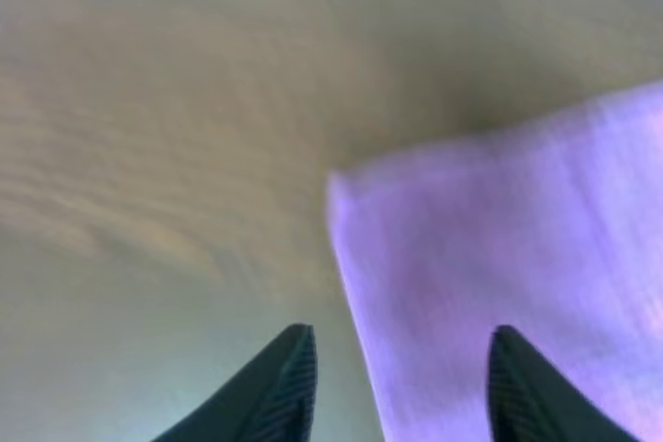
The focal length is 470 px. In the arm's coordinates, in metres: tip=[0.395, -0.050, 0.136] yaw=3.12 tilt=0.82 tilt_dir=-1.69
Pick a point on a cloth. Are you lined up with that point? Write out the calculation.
Cloth: pixel (630, 227)
Going straight down, the gripper lands at: (362, 354)
Gap right in the picture ≈ 0.150 m
Gap up in the picture ≈ 0.069 m
Picture right, in the arm's axes = (cos(yaw), sin(yaw)) = (cos(3.12), sin(3.12)) = (-1.000, 0.022)
Picture up, in the arm's axes = (-sin(yaw), cos(yaw)) = (-0.022, -1.000)
Move = gap right · picture right + gap up · picture up = 0.150 · (-1.000, 0.022) + 0.069 · (-0.022, -1.000) = (-0.152, -0.066) m
New position = tip + move = (0.395, -0.050) + (-0.152, -0.066) = (0.243, -0.116) m
Length of the move = √((-0.152)² + (-0.066)²) = 0.166 m
Lined up (within 0.02 m)? 0.166 ≥ 0.02, so no
